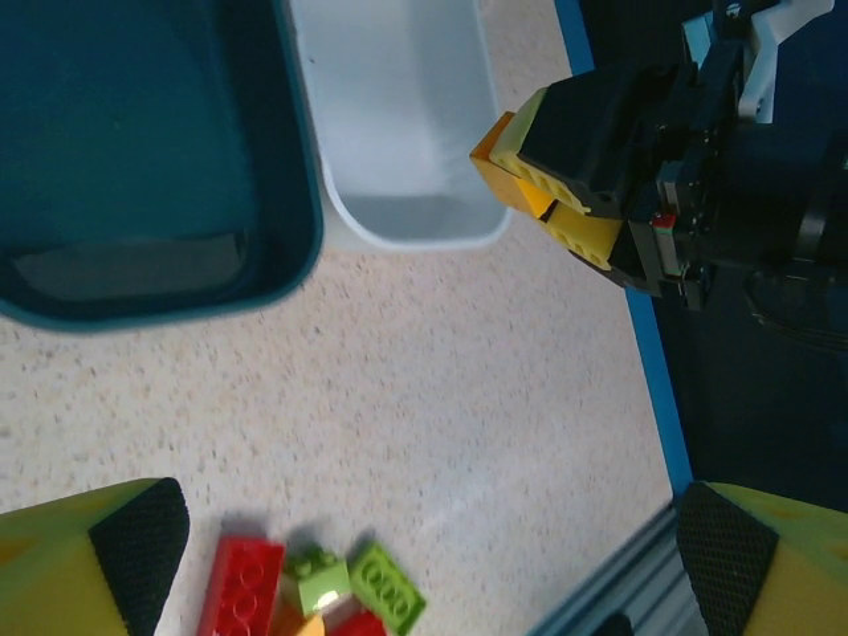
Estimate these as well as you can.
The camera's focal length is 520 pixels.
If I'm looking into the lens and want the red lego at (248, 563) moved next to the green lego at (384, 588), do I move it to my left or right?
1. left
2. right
1
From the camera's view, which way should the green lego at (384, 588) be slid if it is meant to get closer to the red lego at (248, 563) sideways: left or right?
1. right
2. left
2
